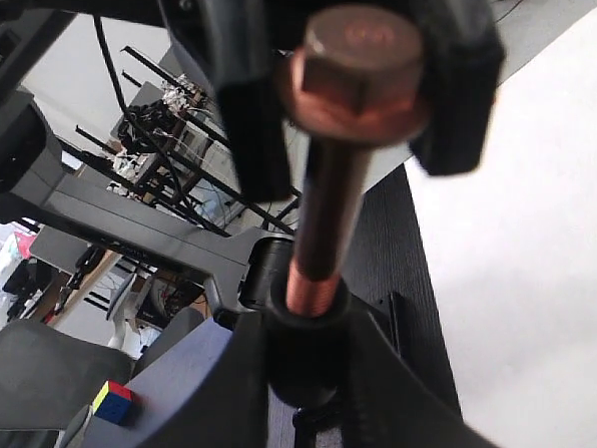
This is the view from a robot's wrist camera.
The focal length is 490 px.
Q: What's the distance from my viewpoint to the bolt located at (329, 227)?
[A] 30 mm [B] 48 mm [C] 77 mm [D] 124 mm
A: [C]
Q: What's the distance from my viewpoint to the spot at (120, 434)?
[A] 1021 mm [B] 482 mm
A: [A]
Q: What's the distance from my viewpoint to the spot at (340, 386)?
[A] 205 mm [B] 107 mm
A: [B]
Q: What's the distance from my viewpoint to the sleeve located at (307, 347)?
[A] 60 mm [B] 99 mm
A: [B]
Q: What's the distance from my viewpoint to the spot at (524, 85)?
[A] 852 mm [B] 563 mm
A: [B]
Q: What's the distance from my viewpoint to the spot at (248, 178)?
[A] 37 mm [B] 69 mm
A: [B]
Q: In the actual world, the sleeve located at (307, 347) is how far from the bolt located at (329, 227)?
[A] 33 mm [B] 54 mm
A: [A]
